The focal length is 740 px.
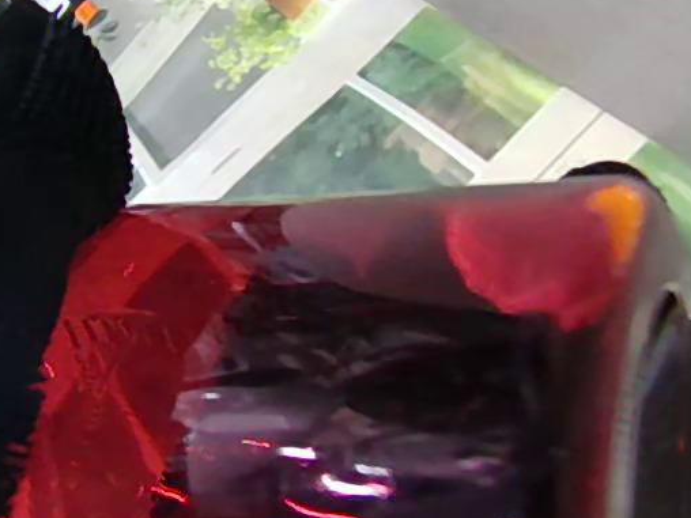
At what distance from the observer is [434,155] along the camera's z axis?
2.119ft

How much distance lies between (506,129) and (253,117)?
284mm

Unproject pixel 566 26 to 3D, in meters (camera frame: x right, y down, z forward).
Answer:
(0.143, -0.152, 0.515)

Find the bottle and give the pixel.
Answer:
(367, 426)

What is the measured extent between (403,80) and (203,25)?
1.051ft

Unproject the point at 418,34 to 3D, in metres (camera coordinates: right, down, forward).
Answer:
(0.065, -0.208, 0.714)

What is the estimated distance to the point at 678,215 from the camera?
53.2 centimetres

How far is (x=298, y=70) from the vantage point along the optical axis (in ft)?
2.56

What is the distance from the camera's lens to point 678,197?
1.754 ft

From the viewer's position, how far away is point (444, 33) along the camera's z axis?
0.70 meters

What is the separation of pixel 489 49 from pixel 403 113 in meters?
0.09

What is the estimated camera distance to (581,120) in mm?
588

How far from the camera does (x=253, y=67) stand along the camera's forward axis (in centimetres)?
81.8

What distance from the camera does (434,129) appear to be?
2.155ft

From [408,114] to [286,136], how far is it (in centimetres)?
13.3
